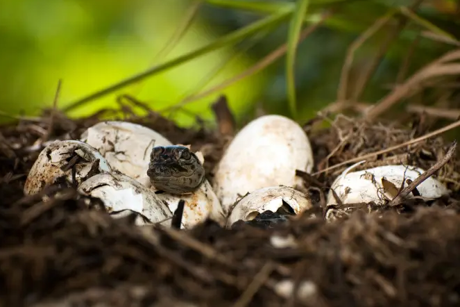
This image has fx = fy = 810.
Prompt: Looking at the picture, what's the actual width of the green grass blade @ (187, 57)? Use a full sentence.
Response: The green grass blade @ (187, 57) measures 0.6 centimetres across.

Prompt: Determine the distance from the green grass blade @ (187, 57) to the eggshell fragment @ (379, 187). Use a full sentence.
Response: The 3D distance between the green grass blade @ (187, 57) and the eggshell fragment @ (379, 187) comes to 18.7 centimetres.

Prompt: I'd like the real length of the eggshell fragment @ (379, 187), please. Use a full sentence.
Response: Along its longest axis, the eggshell fragment @ (379, 187) measures 6.5 centimetres.

